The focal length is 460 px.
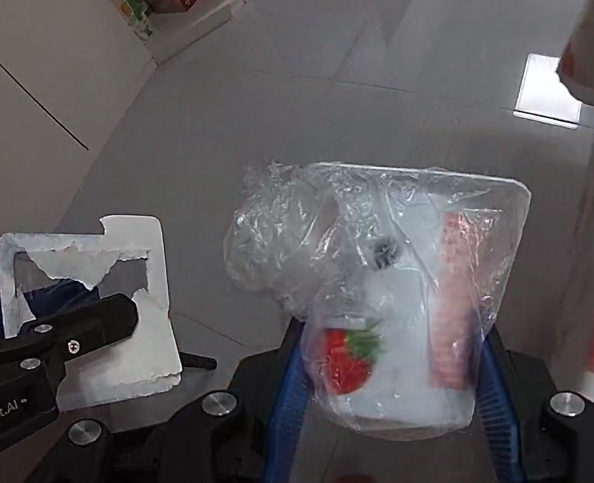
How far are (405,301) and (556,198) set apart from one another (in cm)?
99.0

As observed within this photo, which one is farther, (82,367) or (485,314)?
(82,367)

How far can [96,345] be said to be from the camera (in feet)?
0.53

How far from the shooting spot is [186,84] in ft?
5.26

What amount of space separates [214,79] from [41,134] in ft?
2.13

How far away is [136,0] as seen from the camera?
5.242 ft

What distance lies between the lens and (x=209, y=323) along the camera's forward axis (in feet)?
3.72

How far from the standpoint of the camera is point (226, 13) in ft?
5.41

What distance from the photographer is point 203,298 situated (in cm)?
117.5

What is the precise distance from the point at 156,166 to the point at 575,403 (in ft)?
4.97

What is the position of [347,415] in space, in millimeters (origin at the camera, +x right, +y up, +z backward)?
(11, -43, -106)

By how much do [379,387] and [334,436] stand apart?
886 millimetres

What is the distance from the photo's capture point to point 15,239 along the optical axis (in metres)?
0.16

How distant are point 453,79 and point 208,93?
0.83 metres

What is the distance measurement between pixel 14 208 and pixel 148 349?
146.1 centimetres

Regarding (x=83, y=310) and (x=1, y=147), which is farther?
(x=1, y=147)

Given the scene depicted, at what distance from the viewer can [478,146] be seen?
3.450ft

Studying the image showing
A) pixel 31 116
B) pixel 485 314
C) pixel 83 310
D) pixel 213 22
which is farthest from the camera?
pixel 213 22

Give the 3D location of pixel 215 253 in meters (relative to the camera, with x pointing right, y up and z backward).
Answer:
(-0.219, -0.034, -1.217)

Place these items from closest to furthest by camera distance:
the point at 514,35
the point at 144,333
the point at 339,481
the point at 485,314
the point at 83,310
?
the point at 485,314, the point at 83,310, the point at 144,333, the point at 339,481, the point at 514,35

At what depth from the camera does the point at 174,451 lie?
0.07 m

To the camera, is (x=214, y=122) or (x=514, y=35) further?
(x=214, y=122)

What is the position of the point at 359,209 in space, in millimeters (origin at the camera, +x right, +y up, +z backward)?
(15, 8, -111)
